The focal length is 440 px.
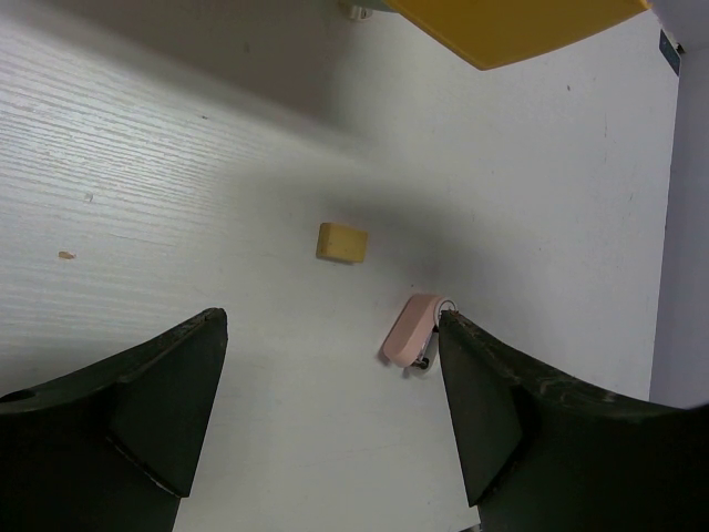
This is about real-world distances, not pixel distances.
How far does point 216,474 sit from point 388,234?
19.9 cm

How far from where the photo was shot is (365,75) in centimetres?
31.1

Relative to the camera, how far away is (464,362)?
0.116m

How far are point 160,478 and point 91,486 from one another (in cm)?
2.8

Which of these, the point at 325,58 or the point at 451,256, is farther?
the point at 451,256

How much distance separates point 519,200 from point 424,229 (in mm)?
147

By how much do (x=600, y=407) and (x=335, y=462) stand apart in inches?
10.80

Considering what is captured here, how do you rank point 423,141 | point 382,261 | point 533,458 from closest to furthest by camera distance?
point 533,458, point 382,261, point 423,141

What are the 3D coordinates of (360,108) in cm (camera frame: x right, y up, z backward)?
(1.0, 11.6, -31.0)

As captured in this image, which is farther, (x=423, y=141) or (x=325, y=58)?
(x=423, y=141)

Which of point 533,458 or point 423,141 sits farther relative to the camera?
point 423,141

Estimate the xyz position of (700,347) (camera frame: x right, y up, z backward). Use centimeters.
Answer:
(58.2, -12.7, -70.5)

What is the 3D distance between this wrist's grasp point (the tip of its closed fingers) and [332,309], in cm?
15.4

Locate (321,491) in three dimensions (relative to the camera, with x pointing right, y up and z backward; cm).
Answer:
(-1.7, -15.6, -30.5)

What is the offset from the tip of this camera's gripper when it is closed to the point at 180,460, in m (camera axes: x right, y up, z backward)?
(-0.037, -0.032, 0.039)

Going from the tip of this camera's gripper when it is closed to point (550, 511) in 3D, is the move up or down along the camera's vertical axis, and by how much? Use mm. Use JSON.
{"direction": "down", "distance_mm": 23}

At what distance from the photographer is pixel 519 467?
0.080m

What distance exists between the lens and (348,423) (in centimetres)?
31.6

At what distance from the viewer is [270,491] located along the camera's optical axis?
27.9 centimetres

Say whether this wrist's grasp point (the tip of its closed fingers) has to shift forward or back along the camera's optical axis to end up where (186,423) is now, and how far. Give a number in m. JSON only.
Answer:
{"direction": "back", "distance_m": 0.035}

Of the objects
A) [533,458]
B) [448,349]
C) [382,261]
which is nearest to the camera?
[533,458]

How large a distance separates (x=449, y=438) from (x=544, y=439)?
1.148ft

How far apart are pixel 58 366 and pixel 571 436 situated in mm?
222

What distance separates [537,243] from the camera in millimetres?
470

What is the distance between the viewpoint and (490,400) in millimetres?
96

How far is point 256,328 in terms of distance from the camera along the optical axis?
0.267m

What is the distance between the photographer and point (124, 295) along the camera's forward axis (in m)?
0.220
